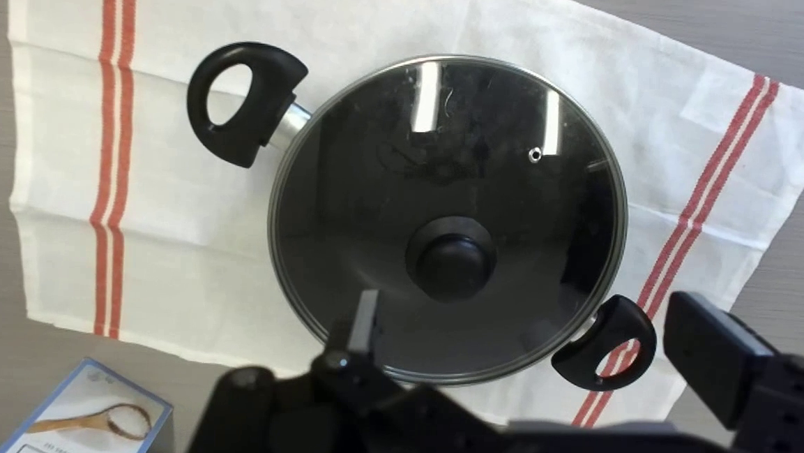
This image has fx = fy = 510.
### What would you say the width of the pot handle is? (in m)
0.079

### What's the distance to the pot handle from the camera position? (in m)
0.402

